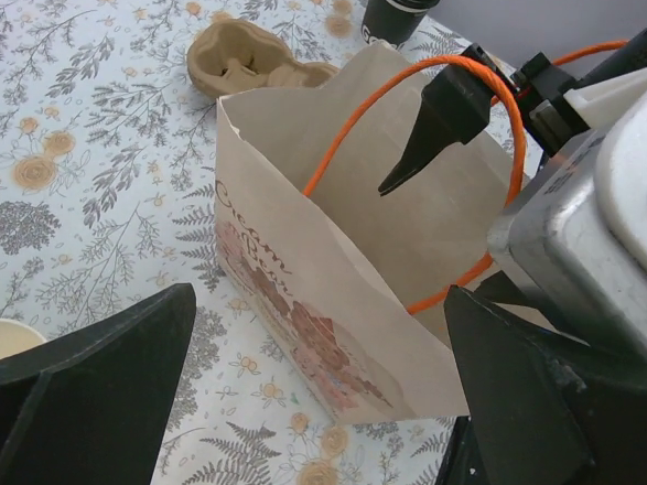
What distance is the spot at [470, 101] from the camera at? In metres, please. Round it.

0.14 metres.

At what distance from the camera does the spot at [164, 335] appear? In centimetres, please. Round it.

12 centimetres.

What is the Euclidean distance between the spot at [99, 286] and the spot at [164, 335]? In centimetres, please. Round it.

35 centimetres.

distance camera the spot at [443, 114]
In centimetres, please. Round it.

15 centimetres.

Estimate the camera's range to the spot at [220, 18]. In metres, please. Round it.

0.57 metres.

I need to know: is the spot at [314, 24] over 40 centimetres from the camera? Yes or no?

Yes.

